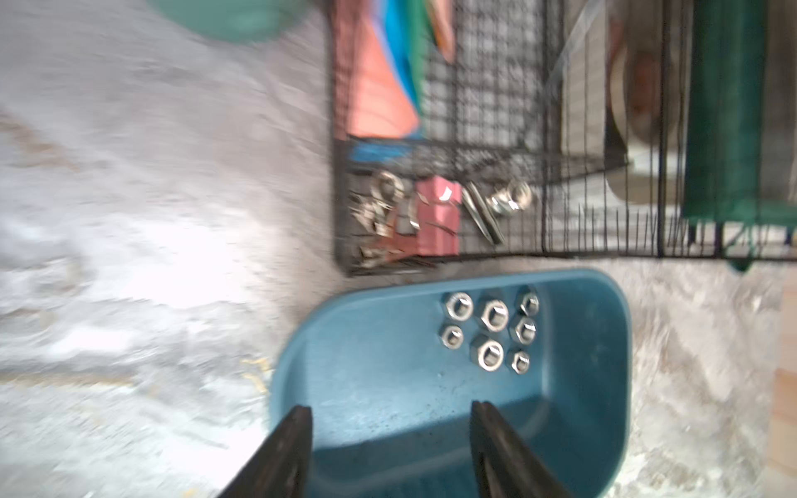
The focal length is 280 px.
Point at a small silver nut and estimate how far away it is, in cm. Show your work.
Pixel: (485, 348)
Endpoints: (471, 345), (502, 361)
Size in the image = sqrt((502 - 471)^2 + (361 - 345)^2) = 35 px
True size ≈ 3.0 cm
Depth = focal length * true size / size in the image = 280 * 3.0 / 35 = 24.0 cm
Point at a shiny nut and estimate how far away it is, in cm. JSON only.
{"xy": [524, 327], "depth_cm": 24.5}
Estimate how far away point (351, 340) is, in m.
0.20
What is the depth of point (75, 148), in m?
0.15
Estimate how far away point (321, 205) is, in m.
0.19
